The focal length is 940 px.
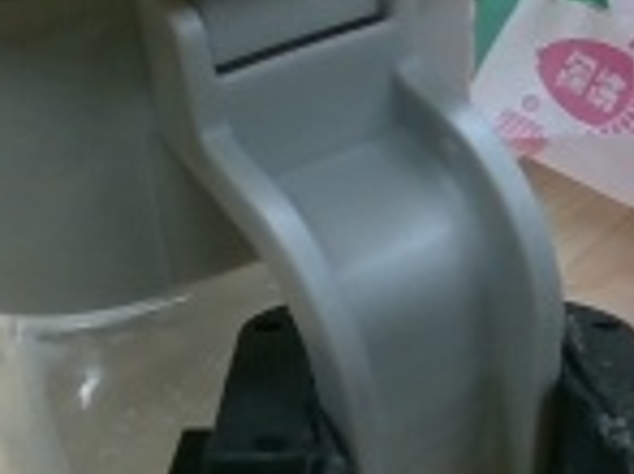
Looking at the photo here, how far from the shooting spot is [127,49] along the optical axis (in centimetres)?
7.9

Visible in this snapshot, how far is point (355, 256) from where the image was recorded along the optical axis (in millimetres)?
79

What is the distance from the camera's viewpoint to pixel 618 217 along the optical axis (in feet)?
0.69

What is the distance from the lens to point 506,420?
0.09 metres

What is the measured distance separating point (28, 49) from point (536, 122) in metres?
0.14

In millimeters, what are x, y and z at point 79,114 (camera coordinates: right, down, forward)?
(-20, -10, 82)

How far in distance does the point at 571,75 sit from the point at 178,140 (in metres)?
0.14

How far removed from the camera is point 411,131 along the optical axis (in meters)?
0.08

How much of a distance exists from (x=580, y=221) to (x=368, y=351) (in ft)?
0.47

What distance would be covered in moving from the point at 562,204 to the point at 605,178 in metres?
0.03

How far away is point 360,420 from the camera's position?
0.08 m

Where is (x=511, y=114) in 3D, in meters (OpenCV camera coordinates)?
(0.043, -0.027, 0.208)

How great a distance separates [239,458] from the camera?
7.4cm

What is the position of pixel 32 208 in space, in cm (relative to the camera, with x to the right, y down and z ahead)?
(-2.6, -0.2, 8.7)

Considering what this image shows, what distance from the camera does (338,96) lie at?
0.267ft

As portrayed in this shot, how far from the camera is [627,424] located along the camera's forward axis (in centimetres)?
7.5

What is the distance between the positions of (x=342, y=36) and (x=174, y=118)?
0.02 metres
